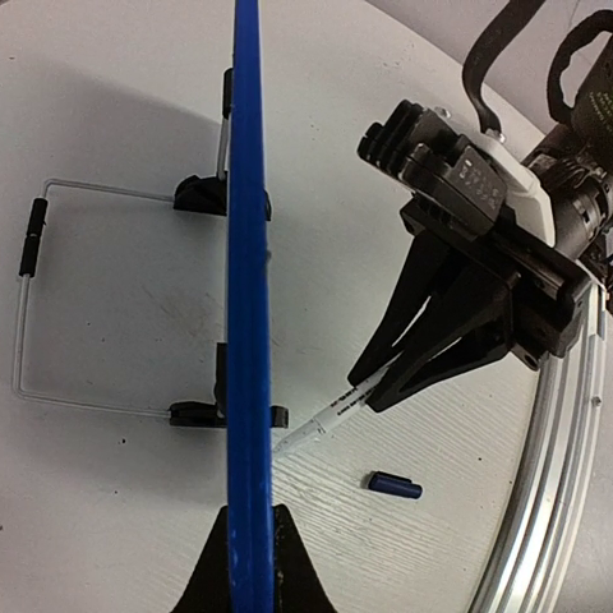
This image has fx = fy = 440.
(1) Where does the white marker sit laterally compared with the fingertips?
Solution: right by 41 millimetres
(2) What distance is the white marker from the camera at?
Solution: 196 millimetres
